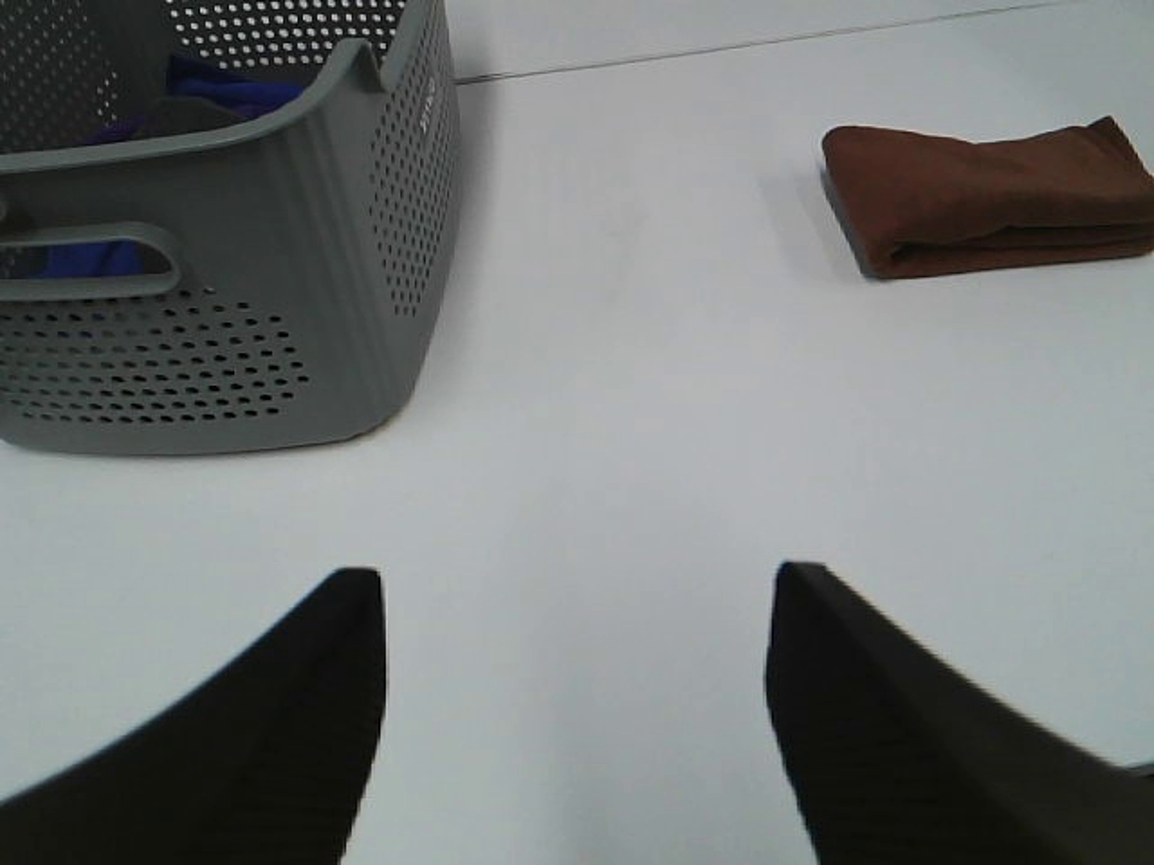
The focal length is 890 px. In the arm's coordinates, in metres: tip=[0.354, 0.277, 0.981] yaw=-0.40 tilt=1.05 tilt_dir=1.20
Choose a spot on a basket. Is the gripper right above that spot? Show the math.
Basket: at (298, 226)
Spot straight below the gripper: below the image
Gap right in the image ≈ -0.112 m
Gap up in the image ≈ 0.225 m
Image right, in the arm's axes = (cos(yaw), sin(yaw)) = (cos(-0.40), sin(-0.40)) = (0.921, -0.389)
Image up, in the arm's axes = (-sin(yaw), cos(yaw)) = (0.389, 0.921)
Move = gap right · image right + gap up · image up = -0.112 · (0.921, -0.389) + 0.225 · (0.389, 0.921) = (-0.016, 0.251) m
New position = tip + move = (0.354, 0.277) + (-0.016, 0.251) = (0.338, 0.528) m
Distance to move = √((-0.016)² + 0.251²) = 0.252 m
Lined up (within 0.02 m)? 0.252 ≥ 0.02, so no
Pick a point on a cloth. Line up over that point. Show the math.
Cloth: at (931, 206)
Spot straight below the gripper: below the image
Gap right in the image ≈ 0.191 m
Gap up in the image ≈ 0.339 m
Image right, in the arm's axes = (cos(yaw), sin(yaw)) = (cos(-0.40), sin(-0.40)) = (0.921, -0.389)
Image up, in the arm's axes = (-sin(yaw), cos(yaw)) = (0.389, 0.921)
Move = gap right · image right + gap up · image up = 0.191 · (0.921, -0.389) + 0.339 · (0.389, 0.921) = (0.308, 0.238) m
New position = tip + move = (0.354, 0.277) + (0.308, 0.238) = (0.662, 0.515) m
Distance to move = √(0.308² + 0.238²) = 0.389 m
Lined up before the move (within 0.02 m)? 0.389 ≥ 0.02, so no
